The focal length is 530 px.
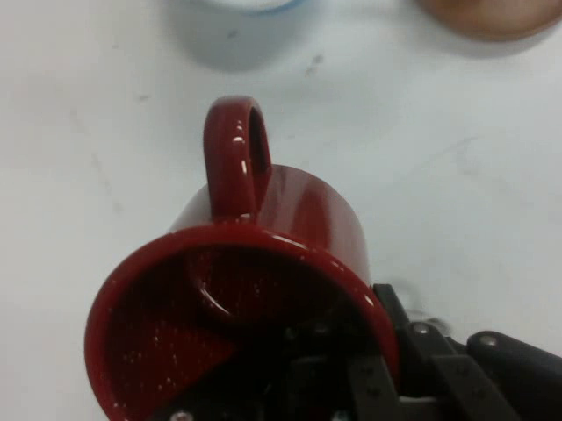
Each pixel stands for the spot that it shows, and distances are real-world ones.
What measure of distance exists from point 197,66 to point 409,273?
255mm

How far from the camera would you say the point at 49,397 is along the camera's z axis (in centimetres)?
48.7

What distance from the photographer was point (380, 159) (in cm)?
43.8

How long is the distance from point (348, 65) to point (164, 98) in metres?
0.163

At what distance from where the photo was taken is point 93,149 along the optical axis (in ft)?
1.585

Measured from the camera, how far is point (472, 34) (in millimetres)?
427

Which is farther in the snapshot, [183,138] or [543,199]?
[183,138]

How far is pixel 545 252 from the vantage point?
41.4cm

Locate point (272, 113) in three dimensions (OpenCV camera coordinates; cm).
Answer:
(-0.8, -8.3, 45.5)

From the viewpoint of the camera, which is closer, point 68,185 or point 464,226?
point 464,226

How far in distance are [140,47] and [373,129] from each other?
0.221m

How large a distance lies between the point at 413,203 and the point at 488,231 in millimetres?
61

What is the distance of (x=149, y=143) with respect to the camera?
0.474m

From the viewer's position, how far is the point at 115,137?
0.480 meters

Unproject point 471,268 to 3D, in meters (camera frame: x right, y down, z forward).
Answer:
(0.150, 0.047, 0.424)

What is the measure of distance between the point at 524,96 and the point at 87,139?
0.373 metres

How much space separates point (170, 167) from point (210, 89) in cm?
7.6

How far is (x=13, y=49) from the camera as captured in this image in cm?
50.0

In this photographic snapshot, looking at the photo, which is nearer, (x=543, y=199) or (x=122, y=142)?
(x=543, y=199)

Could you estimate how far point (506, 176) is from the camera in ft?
1.380

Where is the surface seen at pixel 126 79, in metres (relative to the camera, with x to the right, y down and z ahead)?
(-0.139, -0.117, 0.480)
